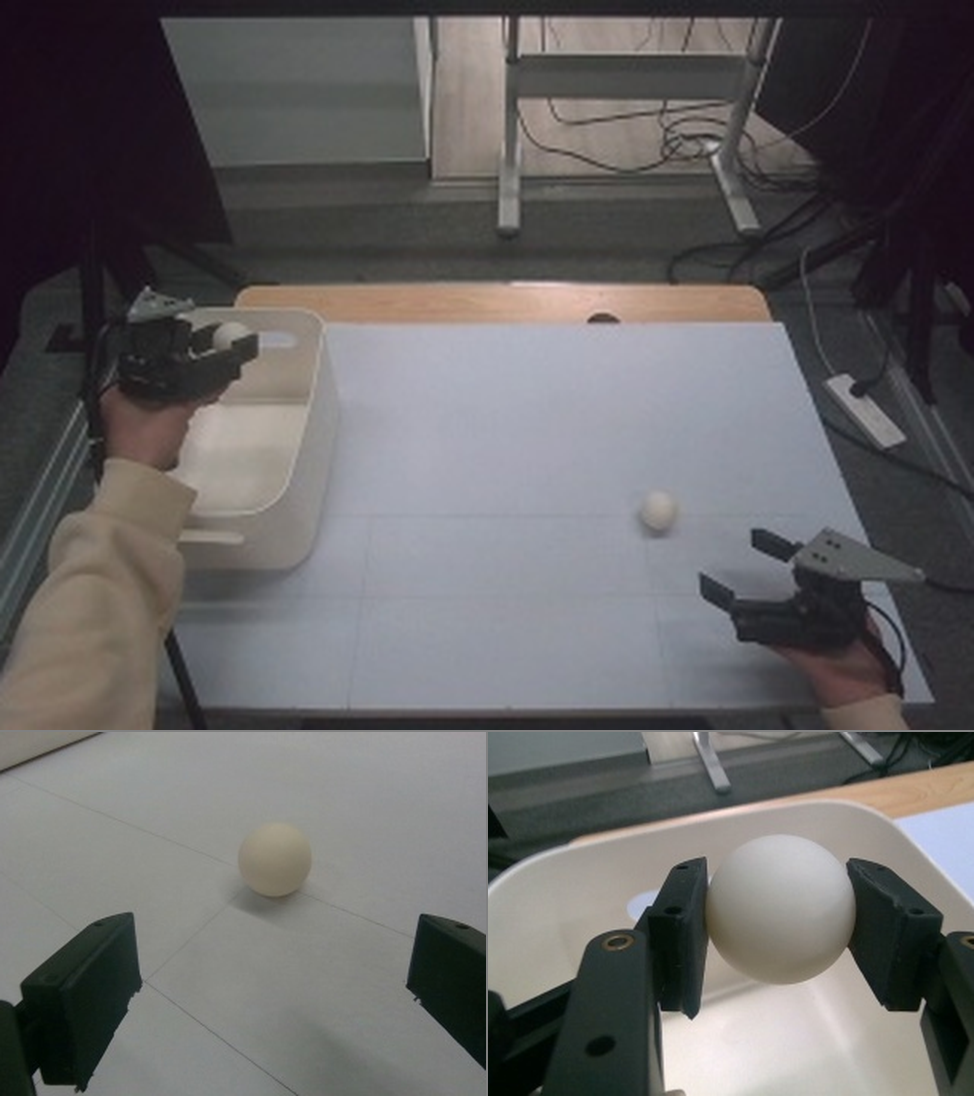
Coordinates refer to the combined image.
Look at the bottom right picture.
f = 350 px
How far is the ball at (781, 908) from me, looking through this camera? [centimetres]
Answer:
I'd say 9.3 cm.
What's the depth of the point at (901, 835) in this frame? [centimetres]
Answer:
15.1 cm from the camera.
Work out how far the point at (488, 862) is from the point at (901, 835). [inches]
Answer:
Somewhere around 56.5 in.
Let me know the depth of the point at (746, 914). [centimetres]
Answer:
Roughly 9.5 cm from the viewpoint.
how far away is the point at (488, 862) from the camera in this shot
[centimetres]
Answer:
Estimated at 125.1 cm.
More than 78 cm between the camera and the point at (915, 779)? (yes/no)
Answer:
no
